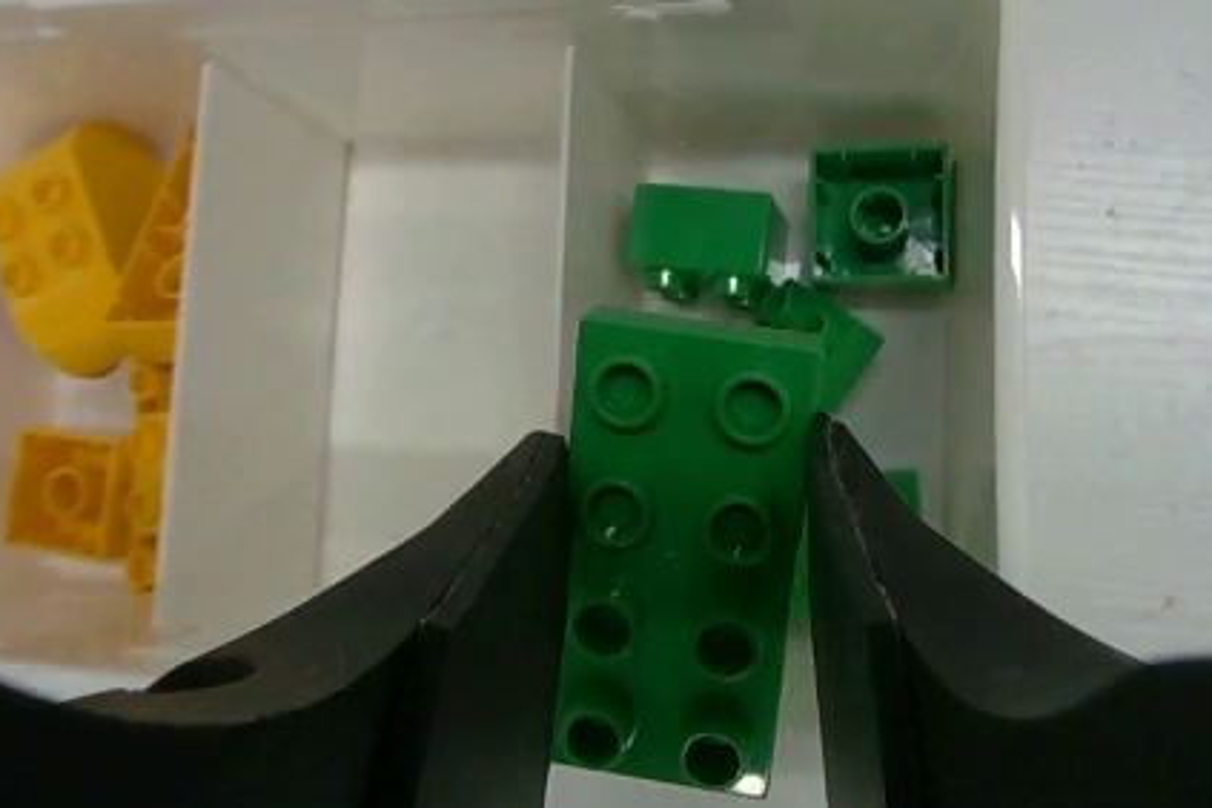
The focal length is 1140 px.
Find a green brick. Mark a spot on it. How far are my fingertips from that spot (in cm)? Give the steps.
Where the fingertips would meet: pixel (690, 453), depth ≈ 14.9 cm
Green brick: pixel (689, 411), depth ≈ 14.2 cm
Forward = object depth − fingertip depth = 14.2 − 14.9 = -0.7 cm
Right of the fingertips ≈ 0.0 cm
Down from the fingertips ≈ -0.6 cm
Total distance = √(forward² + right² + down²) = √((-0.7)² + 0.0² + (-0.6)²) = 0.9 cm
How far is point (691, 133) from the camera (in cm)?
28.3
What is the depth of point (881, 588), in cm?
9.1
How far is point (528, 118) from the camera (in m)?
0.28
